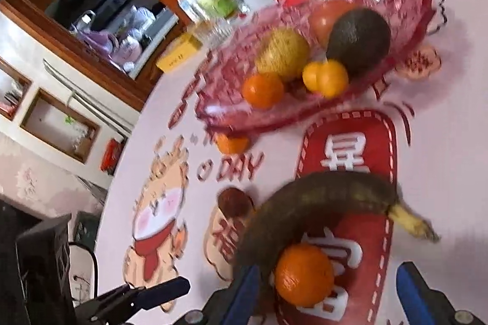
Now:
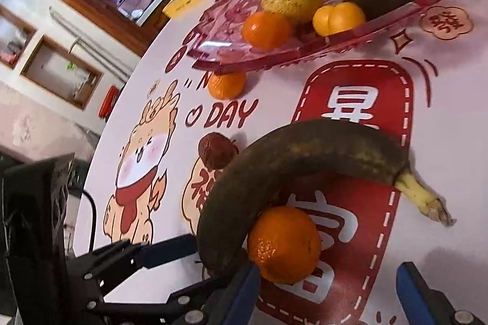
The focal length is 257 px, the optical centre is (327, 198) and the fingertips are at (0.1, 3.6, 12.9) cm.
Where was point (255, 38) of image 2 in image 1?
[255, 100]
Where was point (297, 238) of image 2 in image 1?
[313, 268]
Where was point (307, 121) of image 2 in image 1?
[311, 173]
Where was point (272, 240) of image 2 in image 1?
[292, 272]
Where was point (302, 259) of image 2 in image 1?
[319, 285]
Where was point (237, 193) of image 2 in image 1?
[264, 240]
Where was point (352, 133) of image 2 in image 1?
[349, 179]
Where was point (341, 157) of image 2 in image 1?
[343, 200]
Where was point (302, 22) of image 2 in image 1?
[292, 78]
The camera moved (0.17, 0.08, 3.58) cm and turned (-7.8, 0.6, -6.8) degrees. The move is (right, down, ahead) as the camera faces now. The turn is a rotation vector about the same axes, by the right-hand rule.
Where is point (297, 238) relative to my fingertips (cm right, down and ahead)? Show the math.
Match in image 1: (313, 268)
Lens distortion: too large to triangulate
Depth by eye ~ 13.3 cm
Right of the camera = (x - centre x) * depth / focal length = (297 - 327) * 13.3 / 257 = -1.6 cm
Down from the camera = (y - centre y) * depth / focal length = (238 - 198) * 13.3 / 257 = 2.1 cm
Offset = (right, down, depth) - fingertips = (-1.6, 2.1, 13.3) - (0.1, 3.6, 12.9) = (-1.7, -1.5, 0.4) cm
Between the fingers? maybe
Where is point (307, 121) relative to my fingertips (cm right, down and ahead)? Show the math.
Match in image 1: (311, 173)
Lens distortion: too large to triangulate
Depth by eye ~ 14.3 cm
Right of the camera = (x - centre x) * depth / focal length = (307 - 327) * 14.3 / 257 = -1.1 cm
Down from the camera = (y - centre y) * depth / focal length = (121 - 198) * 14.3 / 257 = -4.3 cm
Offset = (right, down, depth) - fingertips = (-1.1, -4.3, 14.3) - (0.1, 3.6, 12.9) = (-1.2, -7.9, 1.4) cm
Between the fingers? no
